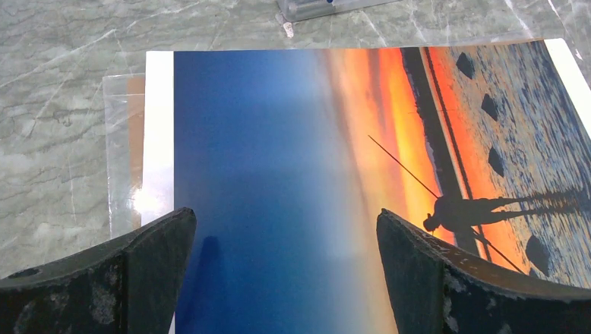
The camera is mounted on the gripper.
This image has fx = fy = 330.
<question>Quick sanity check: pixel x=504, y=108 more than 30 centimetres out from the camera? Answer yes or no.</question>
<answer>No</answer>
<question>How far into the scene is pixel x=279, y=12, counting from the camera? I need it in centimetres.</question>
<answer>I'd say 24.2 centimetres.</answer>
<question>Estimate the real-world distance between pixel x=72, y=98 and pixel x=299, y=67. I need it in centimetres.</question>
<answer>14.2 centimetres</answer>
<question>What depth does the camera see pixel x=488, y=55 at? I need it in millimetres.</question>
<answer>Its depth is about 239 millimetres.</answer>
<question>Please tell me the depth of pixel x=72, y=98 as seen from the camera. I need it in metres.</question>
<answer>That's 0.200 metres.</answer>
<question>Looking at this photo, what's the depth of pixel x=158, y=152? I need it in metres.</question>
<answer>Depth: 0.188 metres.</answer>
